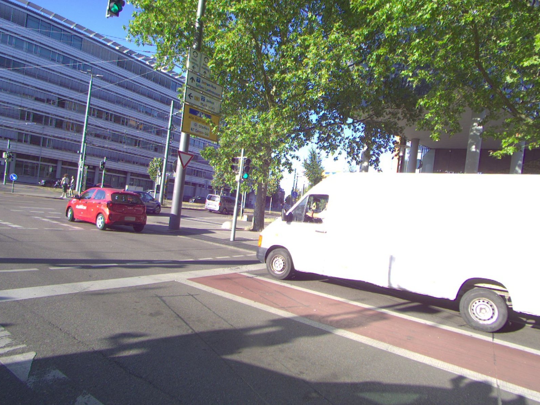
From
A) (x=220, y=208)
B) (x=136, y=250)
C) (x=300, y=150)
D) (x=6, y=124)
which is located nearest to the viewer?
(x=136, y=250)

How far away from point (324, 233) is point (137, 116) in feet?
218

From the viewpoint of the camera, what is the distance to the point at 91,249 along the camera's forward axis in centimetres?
835

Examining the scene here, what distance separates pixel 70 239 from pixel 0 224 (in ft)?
9.96

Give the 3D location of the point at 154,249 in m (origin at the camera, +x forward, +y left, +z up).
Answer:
(9.63, 3.31, -1.30)

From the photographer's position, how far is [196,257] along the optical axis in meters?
9.28

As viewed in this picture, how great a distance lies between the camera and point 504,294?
18.0 feet

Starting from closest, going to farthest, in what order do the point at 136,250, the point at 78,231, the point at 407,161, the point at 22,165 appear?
the point at 136,250 → the point at 78,231 → the point at 407,161 → the point at 22,165

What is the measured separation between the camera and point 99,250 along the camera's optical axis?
330 inches

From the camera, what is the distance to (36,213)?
14.9 m

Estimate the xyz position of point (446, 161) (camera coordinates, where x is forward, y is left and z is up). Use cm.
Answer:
(3882, -2092, 469)

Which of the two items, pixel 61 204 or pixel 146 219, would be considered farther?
pixel 61 204

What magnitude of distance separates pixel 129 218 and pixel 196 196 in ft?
228

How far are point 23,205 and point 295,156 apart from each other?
14020 mm

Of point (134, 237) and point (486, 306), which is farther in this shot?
point (134, 237)

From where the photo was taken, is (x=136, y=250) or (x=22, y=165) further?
(x=22, y=165)

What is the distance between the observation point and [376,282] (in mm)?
6334

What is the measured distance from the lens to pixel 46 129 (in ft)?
178

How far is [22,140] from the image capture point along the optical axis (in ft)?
171

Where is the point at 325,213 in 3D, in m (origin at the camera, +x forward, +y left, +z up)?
(7.25, -1.23, -0.24)

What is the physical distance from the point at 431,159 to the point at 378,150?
76.8ft

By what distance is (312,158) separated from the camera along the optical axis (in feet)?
127

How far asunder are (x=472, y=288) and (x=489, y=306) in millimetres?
506
